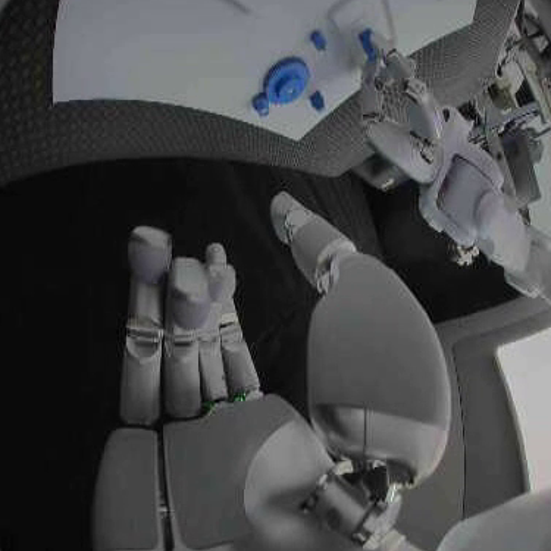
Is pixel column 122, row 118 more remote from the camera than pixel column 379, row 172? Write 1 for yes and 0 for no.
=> 0
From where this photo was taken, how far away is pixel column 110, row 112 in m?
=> 0.130 m.
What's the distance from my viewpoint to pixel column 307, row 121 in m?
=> 0.331 m.
